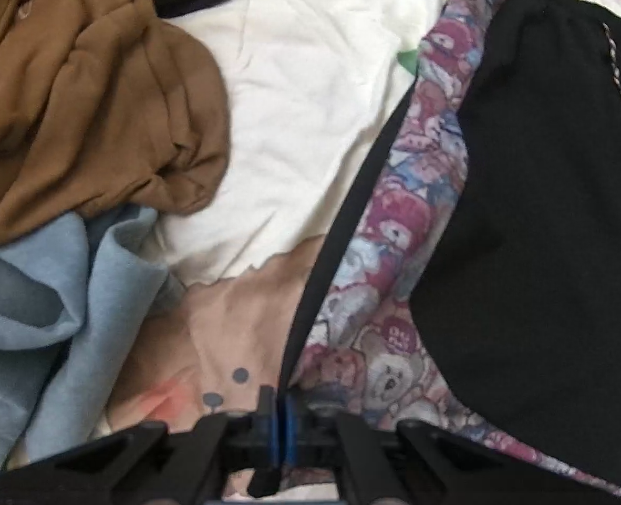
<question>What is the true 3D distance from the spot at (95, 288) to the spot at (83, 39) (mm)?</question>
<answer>184 millimeters</answer>
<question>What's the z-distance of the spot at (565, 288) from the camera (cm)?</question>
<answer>24.3 centimeters</answer>
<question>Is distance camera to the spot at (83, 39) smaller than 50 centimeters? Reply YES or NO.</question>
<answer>YES</answer>
